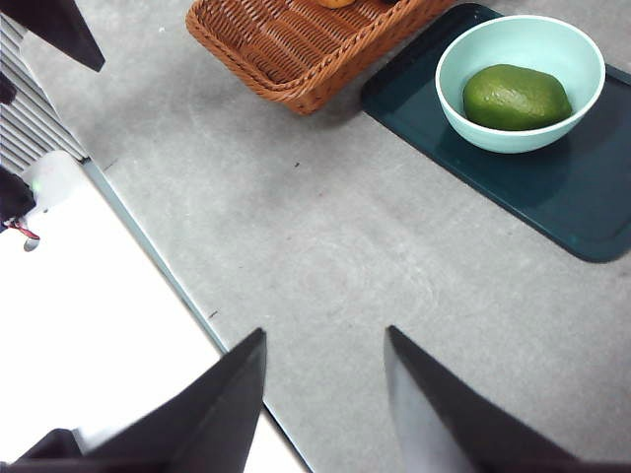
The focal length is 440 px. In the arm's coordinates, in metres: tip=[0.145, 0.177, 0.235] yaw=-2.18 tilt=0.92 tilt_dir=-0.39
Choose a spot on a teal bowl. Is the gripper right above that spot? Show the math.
Teal bowl: at (532, 41)
Going straight down, the gripper lands at: (406, 429)
Error right in the image ≈ 0.133 m
Error up in the image ≈ 0.287 m
Image right, in the arm's axes = (cos(yaw), sin(yaw)) = (cos(-2.18), sin(-2.18)) = (-0.572, -0.820)
Image up, in the arm's axes = (-sin(yaw), cos(yaw)) = (0.820, -0.572)
Move = error right × image right + error up × image up = 0.133 × (-0.572, -0.820) + 0.287 × (0.820, -0.572) = (0.159, -0.273) m
New position = tip + move = (0.145, 0.177) + (0.159, -0.273) = (0.304, -0.096) m
Length of the move = √(0.159² + (-0.273)²) = 0.316 m
Lined up (within 0.02 m)? 0.316 ≥ 0.02, so no
